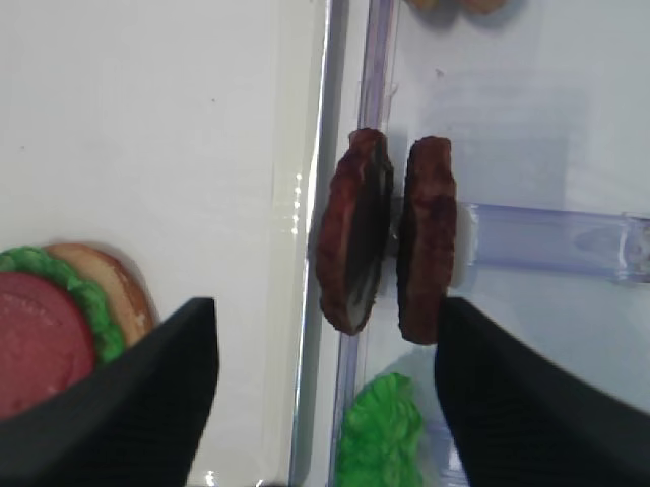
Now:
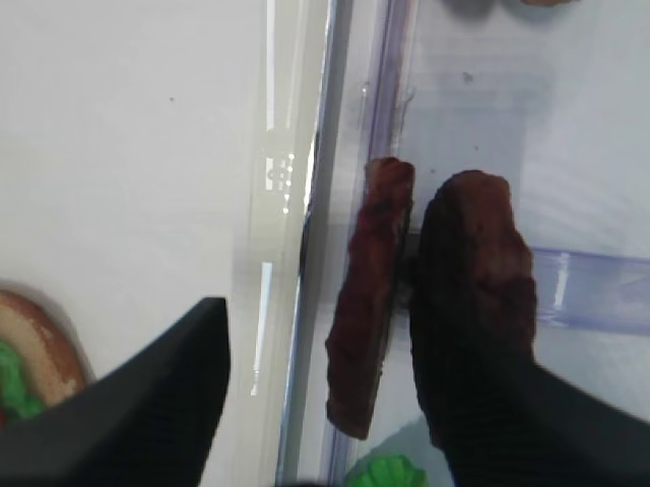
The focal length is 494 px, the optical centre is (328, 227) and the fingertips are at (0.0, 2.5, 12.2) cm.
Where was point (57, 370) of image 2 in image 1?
[131, 305]
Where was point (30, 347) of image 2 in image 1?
[112, 286]
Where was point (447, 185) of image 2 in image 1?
[411, 150]
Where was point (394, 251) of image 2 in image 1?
[360, 185]
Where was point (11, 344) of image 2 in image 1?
[98, 284]
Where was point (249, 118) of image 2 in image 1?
[272, 110]
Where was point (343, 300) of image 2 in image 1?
[325, 218]
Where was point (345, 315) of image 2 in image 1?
[326, 226]
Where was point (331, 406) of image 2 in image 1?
[322, 301]
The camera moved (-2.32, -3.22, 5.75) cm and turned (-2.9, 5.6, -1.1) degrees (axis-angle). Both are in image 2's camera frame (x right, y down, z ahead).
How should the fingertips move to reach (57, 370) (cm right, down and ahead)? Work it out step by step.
Same point in image 1: (131, 305)
Lens distortion: small
Corrected for the turn = (131, 305) rotated by (2.9, -5.6, 1.1) degrees = (73, 278)
Parallax in y = 278 - 370 = -92 px
Pixels from centre = 278 - 227 = 51 px
Depth = (focal length × move down - pixels from centre × move ahead) / parallax = (494 × (-3.22) - 51 × 5.75) / (-92) = (-1590.68 - 293.25) / (-92) = -1883.93 / (-92) = 20.5 cm
Right of the camera ≈ -11.1 cm
Down from the camera ≈ 5.8 cm
From the fingertips = (right, down, depth) - fingertips = (-11.1, 5.8, 20.5) - (0.0, 2.5, 12.2) = (-11.1, 3.3, 8.3) cm
Would the fingertips close on that exact spot? no
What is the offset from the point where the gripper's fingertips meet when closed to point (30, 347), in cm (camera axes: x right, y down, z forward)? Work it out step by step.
Same point in image 1: (112, 286)
Lens distortion: small
Corrected for the turn = (112, 286) rotated by (2.9, -5.6, 1.1) degrees = (52, 258)
Parallax in y = 258 - 347 = -89 px
Pixels from centre = 258 - 227 = 31 px
Depth = (focal length × move down - pixels from centre × move ahead) / parallax = (494 × (-3.22) - 31 × 5.75) / (-89) = (-1590.68 - 178.25) / (-89) = -1768.93 / (-89) = 19.9 cm
Right of the camera ≈ -11.8 cm
Down from the camera ≈ 4.8 cm
From the fingertips = (right, down, depth) - fingertips = (-11.8, 4.8, 19.9) - (0.0, 2.5, 12.2) = (-11.8, 2.3, 7.7) cm
Would the fingertips close on that exact spot? no
